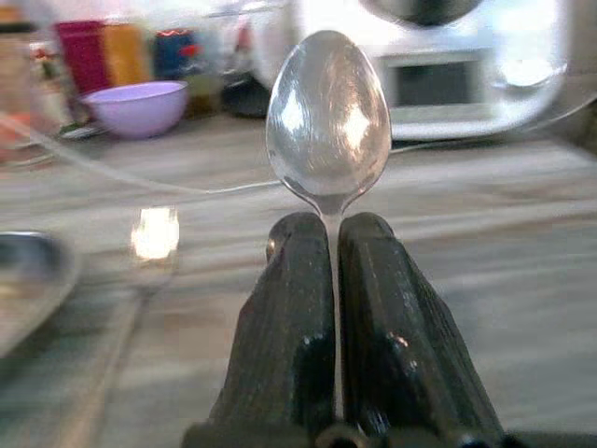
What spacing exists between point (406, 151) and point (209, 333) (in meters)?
0.305

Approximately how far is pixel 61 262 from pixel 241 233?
11.5 centimetres

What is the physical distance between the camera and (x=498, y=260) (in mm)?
230

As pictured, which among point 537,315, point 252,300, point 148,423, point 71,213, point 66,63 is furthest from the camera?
point 66,63

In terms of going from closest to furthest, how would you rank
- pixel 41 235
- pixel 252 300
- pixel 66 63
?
pixel 252 300 → pixel 41 235 → pixel 66 63

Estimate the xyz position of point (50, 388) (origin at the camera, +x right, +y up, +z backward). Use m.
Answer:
(-0.112, -0.077, -0.171)

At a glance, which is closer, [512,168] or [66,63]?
[512,168]

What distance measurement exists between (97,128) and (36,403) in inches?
20.18

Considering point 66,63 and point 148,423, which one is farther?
point 66,63

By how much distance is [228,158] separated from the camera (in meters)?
0.440

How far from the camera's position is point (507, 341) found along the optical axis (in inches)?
6.90

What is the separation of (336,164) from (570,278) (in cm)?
17.7

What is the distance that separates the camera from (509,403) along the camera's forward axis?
0.148 meters

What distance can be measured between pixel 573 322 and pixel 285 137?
168 millimetres

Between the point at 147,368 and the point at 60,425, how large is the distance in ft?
0.124

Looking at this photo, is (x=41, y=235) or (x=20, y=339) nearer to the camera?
(x=20, y=339)

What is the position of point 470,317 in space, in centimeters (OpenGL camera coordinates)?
(8.7, -5.0, -19.0)

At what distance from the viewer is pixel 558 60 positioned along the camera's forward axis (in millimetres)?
391

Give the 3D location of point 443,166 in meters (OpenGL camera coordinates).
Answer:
(0.143, 0.052, -0.372)

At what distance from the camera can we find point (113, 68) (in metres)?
0.615

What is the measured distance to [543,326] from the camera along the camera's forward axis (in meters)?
0.182

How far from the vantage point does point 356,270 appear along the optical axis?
7.3 cm

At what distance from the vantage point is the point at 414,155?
0.404 m
